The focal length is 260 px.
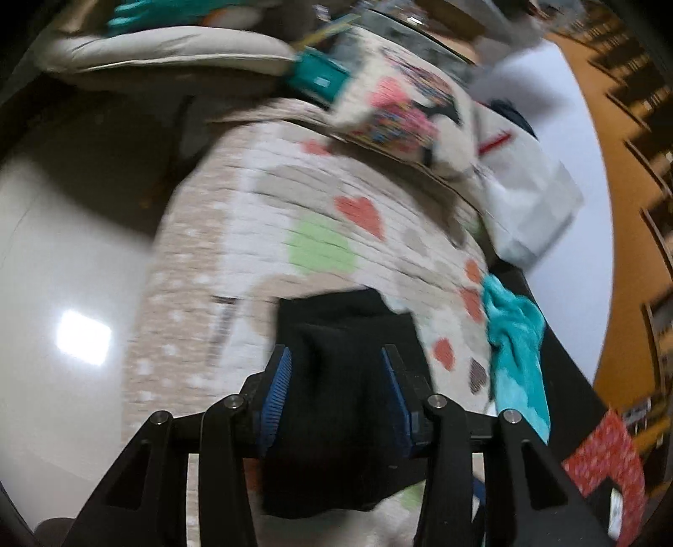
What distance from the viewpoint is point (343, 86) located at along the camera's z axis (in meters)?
0.387

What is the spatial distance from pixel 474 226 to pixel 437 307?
1.251 feet

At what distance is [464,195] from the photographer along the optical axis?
0.455 m

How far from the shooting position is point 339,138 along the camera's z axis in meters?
0.353

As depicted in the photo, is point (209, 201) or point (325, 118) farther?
point (325, 118)

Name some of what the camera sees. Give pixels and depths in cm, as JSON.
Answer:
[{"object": "teal cloth", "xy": [517, 337], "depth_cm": 42.6}]

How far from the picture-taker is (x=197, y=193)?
0.264 m

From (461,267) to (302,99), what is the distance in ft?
1.564

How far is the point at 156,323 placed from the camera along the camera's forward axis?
19.2cm

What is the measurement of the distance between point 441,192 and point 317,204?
0.384m

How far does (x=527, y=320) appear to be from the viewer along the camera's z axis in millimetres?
456

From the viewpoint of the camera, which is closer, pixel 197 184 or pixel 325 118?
pixel 197 184

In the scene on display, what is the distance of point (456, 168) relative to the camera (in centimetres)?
40.9

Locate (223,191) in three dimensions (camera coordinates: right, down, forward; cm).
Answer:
(-13.0, -10.6, 26.6)

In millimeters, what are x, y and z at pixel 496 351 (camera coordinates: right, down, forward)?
(344, 146, 463)

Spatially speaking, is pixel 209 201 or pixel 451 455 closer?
pixel 451 455

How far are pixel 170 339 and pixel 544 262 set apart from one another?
948mm

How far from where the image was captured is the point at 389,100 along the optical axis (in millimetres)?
334
